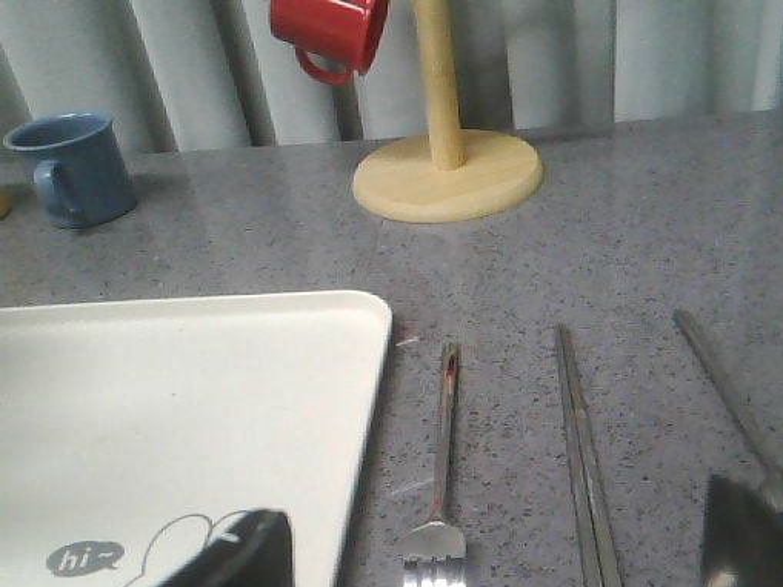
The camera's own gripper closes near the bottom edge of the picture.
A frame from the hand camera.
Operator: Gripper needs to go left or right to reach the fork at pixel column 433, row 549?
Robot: Left.
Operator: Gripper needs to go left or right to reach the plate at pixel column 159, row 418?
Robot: Left.
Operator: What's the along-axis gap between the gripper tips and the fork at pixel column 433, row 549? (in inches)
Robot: 6.1 inches.
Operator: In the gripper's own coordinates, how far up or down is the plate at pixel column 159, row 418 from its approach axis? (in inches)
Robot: Down by 3.8 inches.
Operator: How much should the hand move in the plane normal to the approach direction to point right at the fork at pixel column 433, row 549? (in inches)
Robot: Left by 1.0 inches / down by 4.2 inches.
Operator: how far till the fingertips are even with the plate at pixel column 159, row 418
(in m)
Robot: 0.251 metres.
